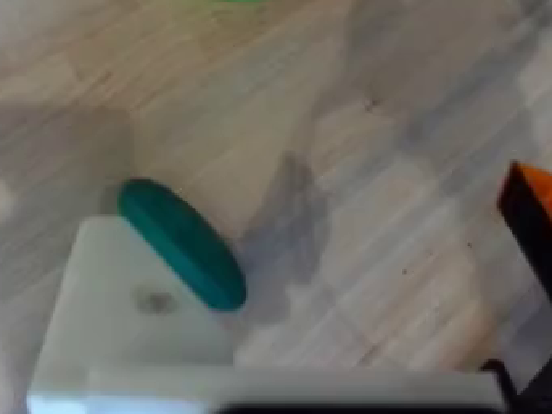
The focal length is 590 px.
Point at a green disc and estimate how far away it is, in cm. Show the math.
Location: (166, 221)
Edge pixels: (130, 180), (242, 303)
Span in pixels = √((242 - 130)² + (303 - 180)²) = 166 px
Physical span ≈ 8.8 cm
Distance = focal length × physical span / span in pixels = 590 × 8.8 / 166 = 31.3 cm
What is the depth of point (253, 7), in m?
0.342
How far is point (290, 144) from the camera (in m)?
0.350
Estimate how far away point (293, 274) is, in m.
0.349
